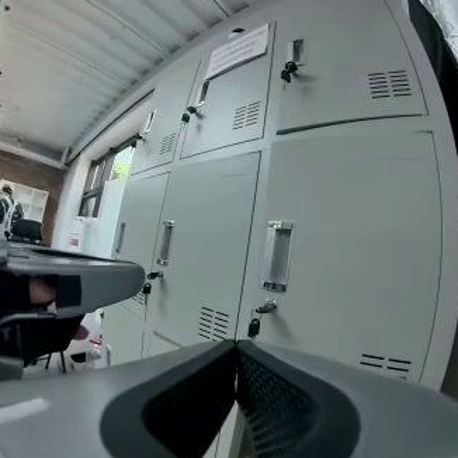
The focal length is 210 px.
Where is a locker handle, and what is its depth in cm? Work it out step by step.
Pixel: (278, 245)
Edge pixels: (273, 290), (281, 220)
Apparent span = √((281 − 273)² + (290 − 220)²) = 70 px
Real span ≈ 10.9 cm
Distance = focal length × real span / apparent span = 210 × 10.9 / 70 = 32.7 cm
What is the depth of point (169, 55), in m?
1.61
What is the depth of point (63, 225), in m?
3.06
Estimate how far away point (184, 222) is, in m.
0.48
